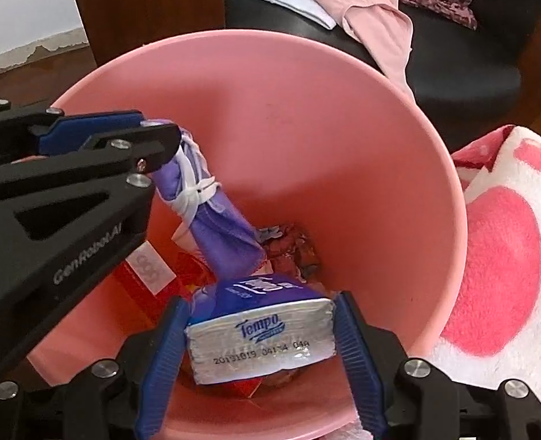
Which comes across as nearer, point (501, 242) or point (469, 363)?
point (469, 363)

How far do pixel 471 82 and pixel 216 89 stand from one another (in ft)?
1.603

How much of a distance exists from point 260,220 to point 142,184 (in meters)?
0.263

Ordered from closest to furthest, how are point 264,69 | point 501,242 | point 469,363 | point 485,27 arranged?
point 469,363, point 501,242, point 264,69, point 485,27

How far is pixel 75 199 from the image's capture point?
0.225 ft

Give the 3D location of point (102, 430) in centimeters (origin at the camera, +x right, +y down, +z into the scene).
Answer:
(-3.3, 4.2, 5.5)

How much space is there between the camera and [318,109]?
228 millimetres

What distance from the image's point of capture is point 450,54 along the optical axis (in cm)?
49.9

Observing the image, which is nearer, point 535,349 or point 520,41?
point 535,349

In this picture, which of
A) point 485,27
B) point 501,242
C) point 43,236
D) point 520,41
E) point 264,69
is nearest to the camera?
point 43,236

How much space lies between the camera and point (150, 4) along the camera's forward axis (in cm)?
34.9

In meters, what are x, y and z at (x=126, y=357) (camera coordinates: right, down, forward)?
(-0.037, 0.036, 0.082)

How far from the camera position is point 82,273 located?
61mm

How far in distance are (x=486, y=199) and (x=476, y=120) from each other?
491 mm

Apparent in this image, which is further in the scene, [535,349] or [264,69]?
[264,69]

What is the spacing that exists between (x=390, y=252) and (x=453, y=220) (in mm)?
57

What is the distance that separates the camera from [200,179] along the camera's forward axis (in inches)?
6.42

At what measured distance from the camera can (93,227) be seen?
6.3cm

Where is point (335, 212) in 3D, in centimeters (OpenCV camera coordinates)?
(5.3, -0.6, 28.3)

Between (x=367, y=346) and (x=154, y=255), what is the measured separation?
186 mm

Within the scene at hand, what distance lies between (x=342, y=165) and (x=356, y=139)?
0.096 feet

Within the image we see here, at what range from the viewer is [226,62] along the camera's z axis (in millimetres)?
216

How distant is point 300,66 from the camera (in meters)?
0.211
